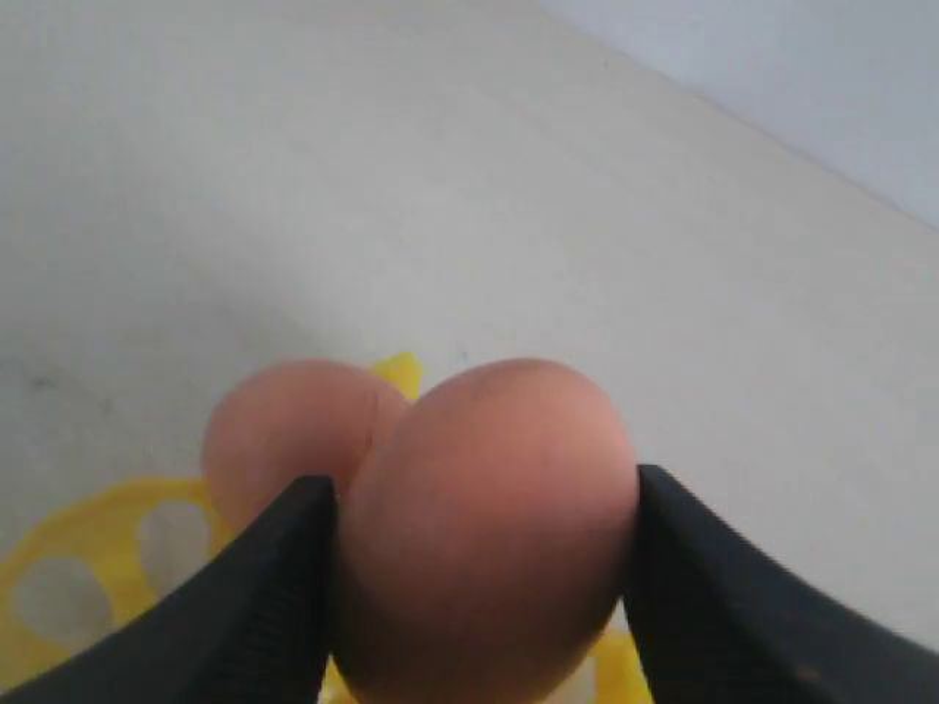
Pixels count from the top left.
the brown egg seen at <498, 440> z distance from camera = 10 centimeters
